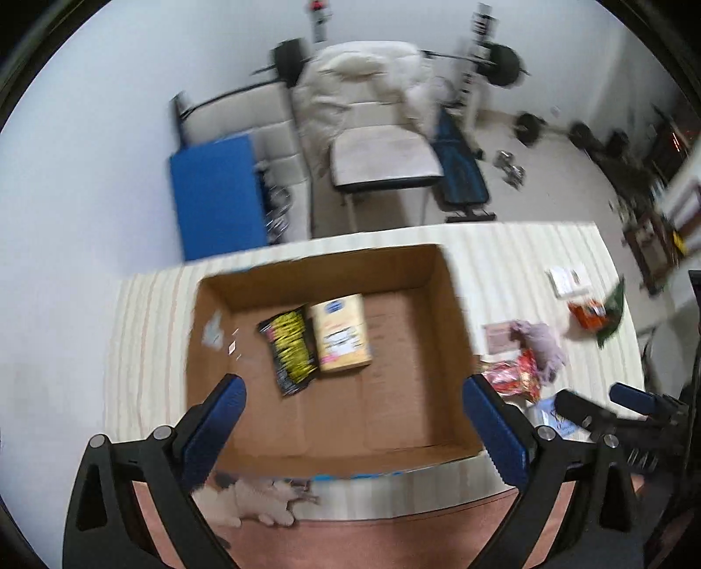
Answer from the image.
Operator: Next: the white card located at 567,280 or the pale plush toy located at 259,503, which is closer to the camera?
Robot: The pale plush toy.
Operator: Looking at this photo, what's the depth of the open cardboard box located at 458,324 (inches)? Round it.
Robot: 12 in.
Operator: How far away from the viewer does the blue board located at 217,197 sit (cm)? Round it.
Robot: 74 cm.
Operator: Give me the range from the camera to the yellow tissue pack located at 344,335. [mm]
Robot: 355 mm.
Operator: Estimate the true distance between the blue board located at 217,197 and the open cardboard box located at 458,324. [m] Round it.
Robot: 0.79 m.
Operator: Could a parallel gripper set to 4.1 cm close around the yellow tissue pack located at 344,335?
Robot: Nope.
